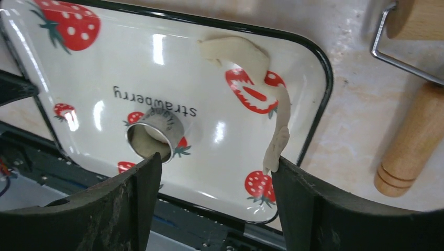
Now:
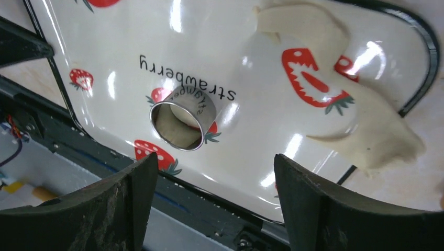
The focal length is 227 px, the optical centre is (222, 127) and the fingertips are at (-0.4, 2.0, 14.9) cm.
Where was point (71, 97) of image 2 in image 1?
[56, 129]
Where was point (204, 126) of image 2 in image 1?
[173, 141]
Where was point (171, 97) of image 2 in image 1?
[143, 118]
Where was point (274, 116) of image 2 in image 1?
[231, 126]
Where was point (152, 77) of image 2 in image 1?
[126, 103]
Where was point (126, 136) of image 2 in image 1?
[110, 159]
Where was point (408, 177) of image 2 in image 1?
[346, 163]
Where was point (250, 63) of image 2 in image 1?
[202, 84]
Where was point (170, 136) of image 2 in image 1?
[146, 153]
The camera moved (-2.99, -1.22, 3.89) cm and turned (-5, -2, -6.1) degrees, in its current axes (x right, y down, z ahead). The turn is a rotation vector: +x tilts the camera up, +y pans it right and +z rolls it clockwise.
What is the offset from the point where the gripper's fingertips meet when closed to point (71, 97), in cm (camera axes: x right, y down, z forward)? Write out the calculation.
Same point in image 1: (56, 129)
Lens distortion: small
With the camera's turn undone = (56, 129) rotated by (5, 2, 6.1) degrees = (69, 92)
Shift in y = 92 - 97 = -5 px, too small to triangulate
Depth by eye ≈ 31.0 cm
Right of the camera ≈ -20.8 cm
Down from the camera ≈ -4.1 cm
Offset = (right, down, depth) - fingertips = (-20.8, -4.1, 31.0) - (-0.4, 2.0, 14.9) = (-20.4, -6.1, 16.1) cm
If I closed now, would that point be between the fingertips? no
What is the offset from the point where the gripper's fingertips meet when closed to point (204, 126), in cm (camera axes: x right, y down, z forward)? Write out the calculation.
Same point in image 1: (173, 141)
Lens distortion: small
With the camera's turn undone = (173, 141) rotated by (5, 2, 6.1) degrees = (181, 116)
Shift in x = 181 - 204 = -23 px
Pixels from centre = 181 - 222 = -41 px
Depth = (focal length * move right - pixels from centre * move ahead) / shift = (227 * (-2.99) - (-41) * 3.89) / (-23) = (-678.73 - (-159.49)) / (-23) = -519.24 / (-23) = 22.6 cm
Right of the camera = (x - centre x) * depth / focal length = (204 - 222) * 22.6 / 227 = -1.8 cm
Down from the camera = (y - centre y) * depth / focal length = (126 - 127) * 22.6 / 227 = -0.1 cm
Offset = (right, down, depth) - fingertips = (-1.8, -0.1, 22.6) - (-0.4, 2.0, 14.9) = (-1.4, -2.1, 7.7) cm
If I closed now, would that point be between the fingertips? no
